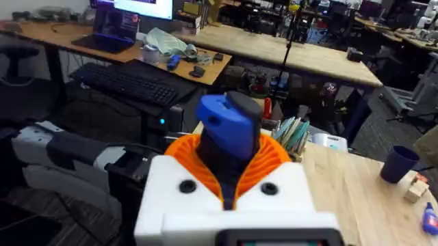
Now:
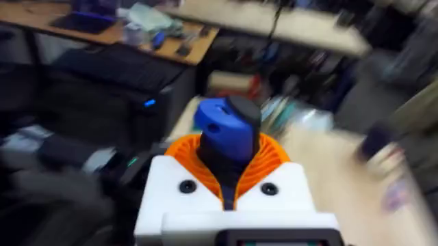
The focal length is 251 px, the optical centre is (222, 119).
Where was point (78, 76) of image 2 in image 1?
[93, 88]
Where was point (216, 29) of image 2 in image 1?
[230, 56]
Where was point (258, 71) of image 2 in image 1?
[269, 97]
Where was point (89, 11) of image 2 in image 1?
[110, 33]
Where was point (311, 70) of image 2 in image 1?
[323, 100]
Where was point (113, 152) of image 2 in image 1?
[122, 150]
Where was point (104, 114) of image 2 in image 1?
[113, 133]
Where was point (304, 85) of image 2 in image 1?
[315, 113]
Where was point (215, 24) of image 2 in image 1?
[228, 51]
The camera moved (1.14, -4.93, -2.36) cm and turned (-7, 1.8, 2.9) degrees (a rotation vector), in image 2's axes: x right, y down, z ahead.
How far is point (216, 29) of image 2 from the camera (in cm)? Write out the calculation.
In image 1: (230, 56)
Lens distortion: small
Corrected for the turn = (230, 56) rotated by (7, -1.8, -2.9) degrees = (218, 22)
Disparity in y = 22 - 29 = -7 px, too small to triangulate
Estimated depth ≈ 184.5 cm
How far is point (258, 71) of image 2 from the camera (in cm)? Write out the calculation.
In image 1: (269, 97)
Lens distortion: small
Corrected for the turn = (269, 97) rotated by (7, -1.8, -2.9) degrees = (260, 64)
Disparity in y = 64 - 71 = -7 px, too small to triangulate
Estimated depth ≈ 237.6 cm
